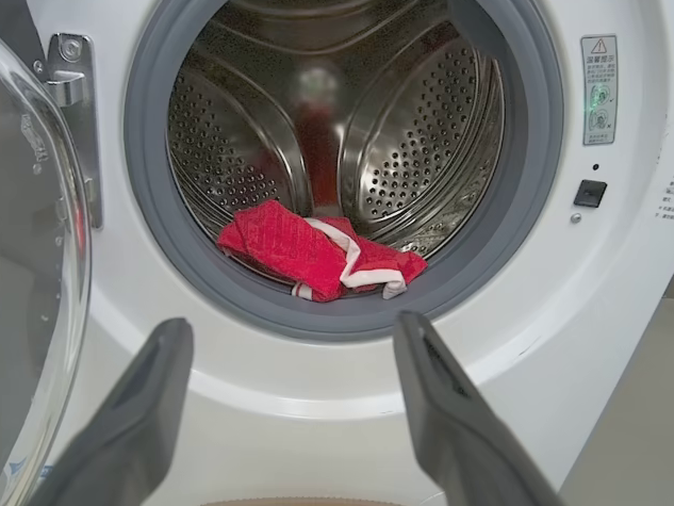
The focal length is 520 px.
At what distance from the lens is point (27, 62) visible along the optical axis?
0.886 ft

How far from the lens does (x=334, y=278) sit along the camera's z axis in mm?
479

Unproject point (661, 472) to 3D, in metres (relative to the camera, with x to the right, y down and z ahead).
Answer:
(0.472, 0.321, 0.787)

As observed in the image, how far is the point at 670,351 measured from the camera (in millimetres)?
1094

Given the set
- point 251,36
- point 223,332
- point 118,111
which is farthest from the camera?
point 251,36

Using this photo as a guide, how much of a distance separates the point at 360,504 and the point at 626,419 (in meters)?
0.59

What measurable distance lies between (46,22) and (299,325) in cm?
29.3

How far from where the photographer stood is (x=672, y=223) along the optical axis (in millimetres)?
415

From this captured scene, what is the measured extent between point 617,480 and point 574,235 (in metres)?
0.51

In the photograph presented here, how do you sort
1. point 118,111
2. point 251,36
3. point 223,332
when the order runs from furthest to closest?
1. point 251,36
2. point 223,332
3. point 118,111

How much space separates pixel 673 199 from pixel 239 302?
1.141 feet

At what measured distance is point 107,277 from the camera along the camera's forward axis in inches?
15.79

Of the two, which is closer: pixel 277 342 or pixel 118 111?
pixel 118 111

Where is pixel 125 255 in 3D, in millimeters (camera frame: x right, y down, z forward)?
(-164, 2, 394)

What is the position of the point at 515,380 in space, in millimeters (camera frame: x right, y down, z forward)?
(157, 114, 476)

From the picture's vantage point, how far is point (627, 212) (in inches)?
16.39

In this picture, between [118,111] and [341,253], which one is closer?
[118,111]

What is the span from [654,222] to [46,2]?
1.493ft

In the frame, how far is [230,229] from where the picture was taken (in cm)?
47.0

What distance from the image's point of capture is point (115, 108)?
0.34 m

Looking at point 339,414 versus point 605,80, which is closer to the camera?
point 605,80

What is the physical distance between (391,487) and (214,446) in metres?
0.18

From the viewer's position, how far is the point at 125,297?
1.349 ft
